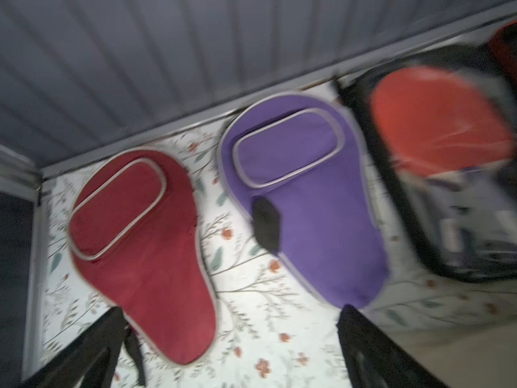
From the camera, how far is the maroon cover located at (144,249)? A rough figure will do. Maybe 28cm.
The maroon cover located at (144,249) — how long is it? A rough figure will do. Estimated 25cm.
